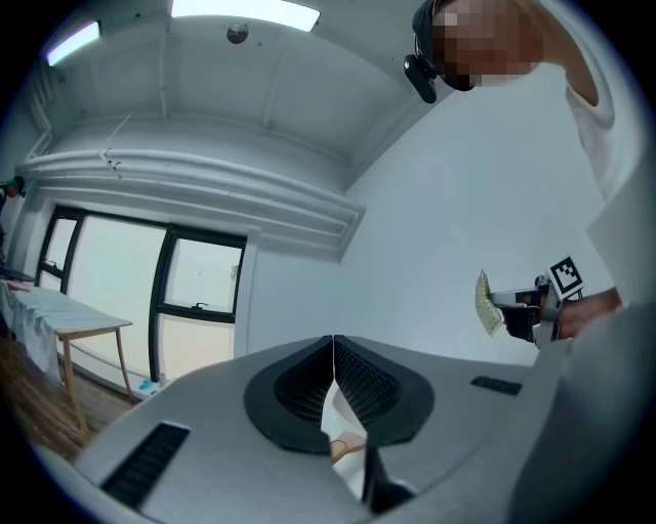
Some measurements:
How far does the camera sit from the point at (x=362, y=118)?
1.56 metres
Please report the distance between the lens and the point at (x=379, y=264).
1.21 metres
Which has more distance from the camera: the point at (x=269, y=251) or the point at (x=317, y=130)?
the point at (x=317, y=130)
Give the depth of the point at (x=242, y=296) relative to the camera.
1.23 metres
Please compute the straight-line distance between the point at (x=242, y=296) and the point at (x=317, y=130).
2.23 metres
What's the depth of the point at (x=359, y=236) in this frame?
1.53 metres
What depth would a depth sensor at the camera report for the point at (x=205, y=167)?
0.86 metres
